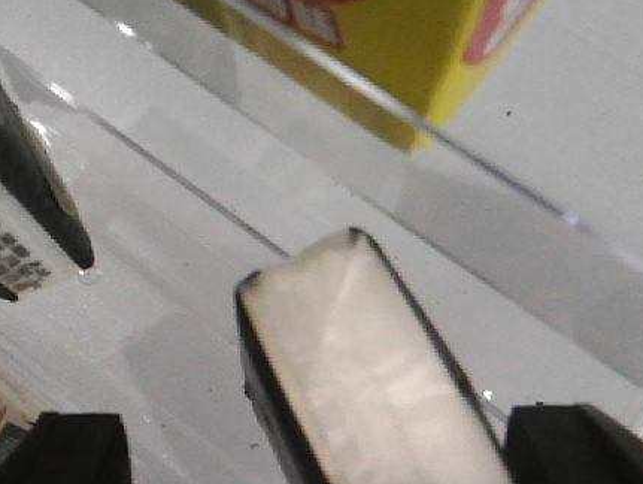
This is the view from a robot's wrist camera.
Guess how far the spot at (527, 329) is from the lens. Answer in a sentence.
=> The spot at (527, 329) sits about 26.8 cm away.
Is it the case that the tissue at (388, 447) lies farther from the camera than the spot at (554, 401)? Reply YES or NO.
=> NO.
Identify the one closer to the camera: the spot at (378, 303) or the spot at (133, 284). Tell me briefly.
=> the spot at (378, 303)
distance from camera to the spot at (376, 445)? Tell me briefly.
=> 10.0 cm or so.
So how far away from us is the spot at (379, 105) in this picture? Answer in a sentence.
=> It's roughly 12.4 cm from the lens.
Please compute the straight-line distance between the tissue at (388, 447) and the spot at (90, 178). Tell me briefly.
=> About 20.6 cm.
